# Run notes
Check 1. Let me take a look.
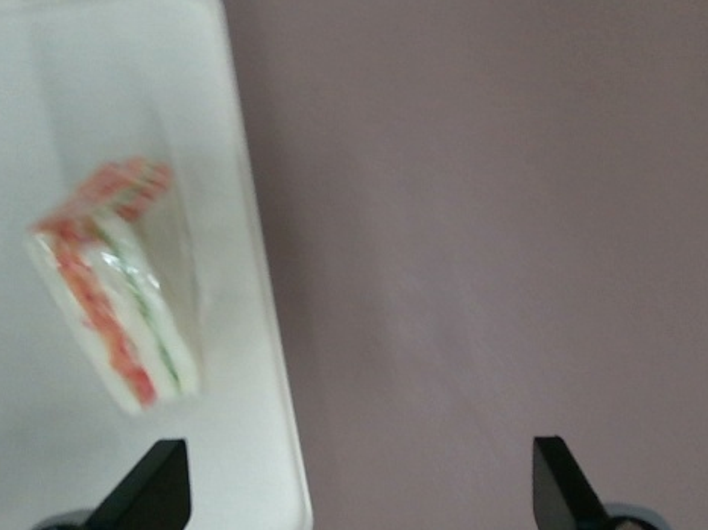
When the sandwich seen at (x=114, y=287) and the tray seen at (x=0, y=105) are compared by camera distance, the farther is the tray.
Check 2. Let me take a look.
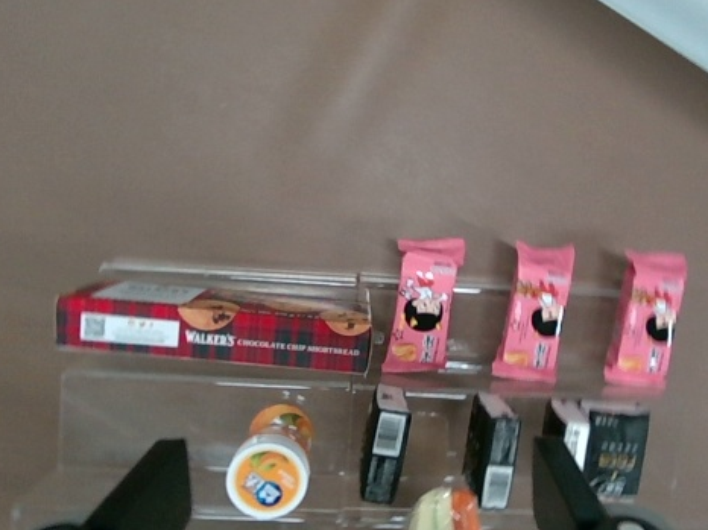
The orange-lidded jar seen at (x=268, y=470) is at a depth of 40.6 centimetres.
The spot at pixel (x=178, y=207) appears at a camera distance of 56.1 centimetres.
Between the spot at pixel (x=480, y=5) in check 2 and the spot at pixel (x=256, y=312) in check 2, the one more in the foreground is the spot at pixel (x=256, y=312) in check 2.
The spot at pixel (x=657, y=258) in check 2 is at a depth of 51.1 centimetres.
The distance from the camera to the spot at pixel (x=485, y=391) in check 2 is 52.5 centimetres.
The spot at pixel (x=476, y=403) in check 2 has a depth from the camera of 46.5 centimetres.
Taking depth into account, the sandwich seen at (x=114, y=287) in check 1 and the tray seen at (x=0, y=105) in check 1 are 15.9 centimetres apart.
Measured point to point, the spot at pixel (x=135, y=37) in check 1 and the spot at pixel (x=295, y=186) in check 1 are 13.3 centimetres apart.
